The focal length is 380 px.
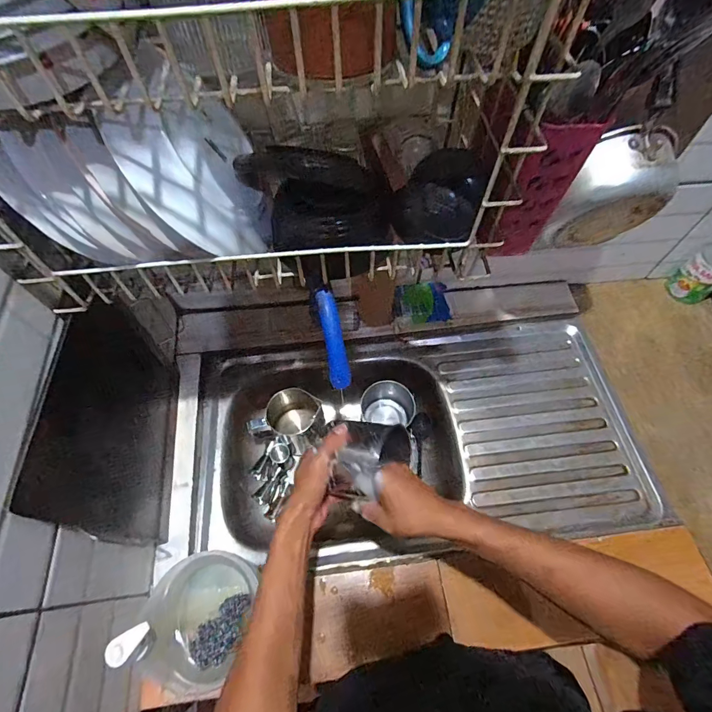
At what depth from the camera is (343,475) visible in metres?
0.456

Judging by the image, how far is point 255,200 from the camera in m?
0.409

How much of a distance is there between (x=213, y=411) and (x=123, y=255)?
1.283 feet

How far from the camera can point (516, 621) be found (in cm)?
51.2

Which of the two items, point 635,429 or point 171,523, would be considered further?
point 635,429

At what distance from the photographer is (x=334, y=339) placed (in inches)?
16.87

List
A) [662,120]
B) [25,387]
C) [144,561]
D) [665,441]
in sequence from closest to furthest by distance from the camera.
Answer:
[25,387], [662,120], [144,561], [665,441]

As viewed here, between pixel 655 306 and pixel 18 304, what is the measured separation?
103.0 cm

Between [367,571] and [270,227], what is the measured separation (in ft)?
1.614

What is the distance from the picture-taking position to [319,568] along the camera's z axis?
552 mm

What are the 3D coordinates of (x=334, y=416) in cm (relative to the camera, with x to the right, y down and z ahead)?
(-4.8, 12.9, 80.9)

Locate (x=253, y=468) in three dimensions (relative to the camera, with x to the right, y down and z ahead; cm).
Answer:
(-19.5, 21.4, 71.0)

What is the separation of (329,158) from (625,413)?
0.671 meters

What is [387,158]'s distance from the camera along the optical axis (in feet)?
1.278

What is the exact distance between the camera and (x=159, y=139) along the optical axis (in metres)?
0.317

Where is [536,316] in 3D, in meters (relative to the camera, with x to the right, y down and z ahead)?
(0.369, -0.080, 0.773)

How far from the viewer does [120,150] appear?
29.9 cm

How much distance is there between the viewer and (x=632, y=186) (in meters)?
0.460

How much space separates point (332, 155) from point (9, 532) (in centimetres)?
45.9

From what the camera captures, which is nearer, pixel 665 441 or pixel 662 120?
pixel 662 120

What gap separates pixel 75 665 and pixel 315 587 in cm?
27.7

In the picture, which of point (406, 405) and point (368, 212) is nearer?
point (368, 212)

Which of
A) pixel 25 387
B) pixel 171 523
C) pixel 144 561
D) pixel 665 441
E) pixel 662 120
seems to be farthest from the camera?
pixel 665 441
